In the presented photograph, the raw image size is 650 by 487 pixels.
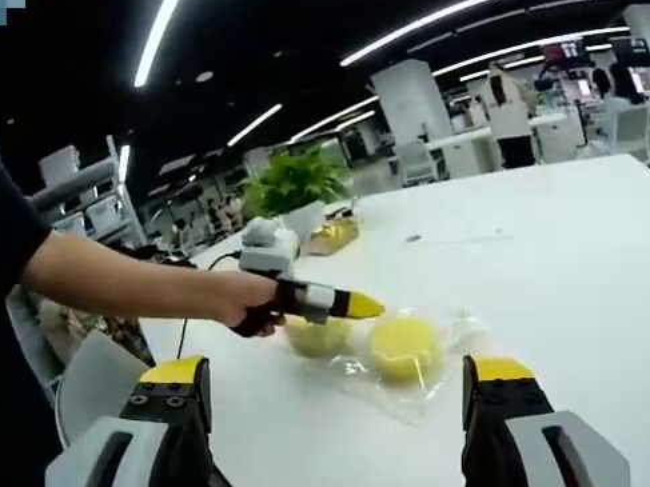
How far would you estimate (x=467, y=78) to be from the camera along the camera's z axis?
4.744m

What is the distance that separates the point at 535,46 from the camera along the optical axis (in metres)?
3.540

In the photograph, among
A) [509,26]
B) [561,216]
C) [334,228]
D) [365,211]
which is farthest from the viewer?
[509,26]

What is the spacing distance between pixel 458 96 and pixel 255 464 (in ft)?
21.254

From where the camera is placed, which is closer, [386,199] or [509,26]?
[386,199]

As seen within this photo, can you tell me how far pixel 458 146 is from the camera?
8.985 ft

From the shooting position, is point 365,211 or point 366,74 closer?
point 365,211

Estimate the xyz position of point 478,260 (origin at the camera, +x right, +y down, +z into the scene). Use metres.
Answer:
(0.266, 0.031, 0.438)

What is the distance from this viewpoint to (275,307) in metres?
0.331

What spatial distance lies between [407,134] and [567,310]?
549.3 cm

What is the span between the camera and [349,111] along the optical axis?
5.330m

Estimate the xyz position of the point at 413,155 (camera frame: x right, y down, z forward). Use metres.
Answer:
(1.089, -1.093, 3.268)

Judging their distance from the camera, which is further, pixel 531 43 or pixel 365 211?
pixel 531 43

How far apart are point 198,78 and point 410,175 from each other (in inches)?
122.02

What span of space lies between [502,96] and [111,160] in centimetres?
345.4

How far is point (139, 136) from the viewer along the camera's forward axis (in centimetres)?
358.1

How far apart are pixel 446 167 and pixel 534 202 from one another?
2.735 m

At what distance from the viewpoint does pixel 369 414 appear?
0.251m

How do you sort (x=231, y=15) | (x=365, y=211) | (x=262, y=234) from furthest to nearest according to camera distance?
(x=231, y=15), (x=365, y=211), (x=262, y=234)

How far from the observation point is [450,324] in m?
0.329

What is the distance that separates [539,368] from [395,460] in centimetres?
16.3

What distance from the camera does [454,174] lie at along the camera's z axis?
2909 millimetres

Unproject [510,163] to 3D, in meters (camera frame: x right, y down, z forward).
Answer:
(1.746, -0.750, 2.171)
